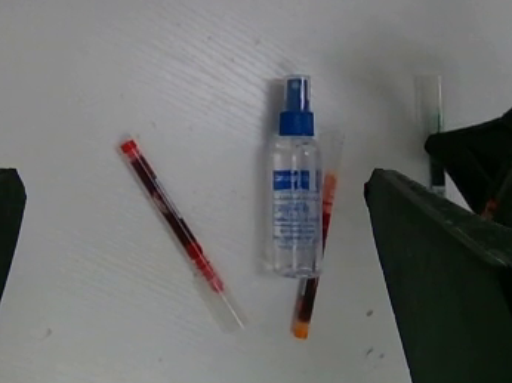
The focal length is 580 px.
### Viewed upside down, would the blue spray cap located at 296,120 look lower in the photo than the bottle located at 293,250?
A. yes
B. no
A. yes

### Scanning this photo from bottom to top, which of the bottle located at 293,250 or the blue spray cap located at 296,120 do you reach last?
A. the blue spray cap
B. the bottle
A. the blue spray cap

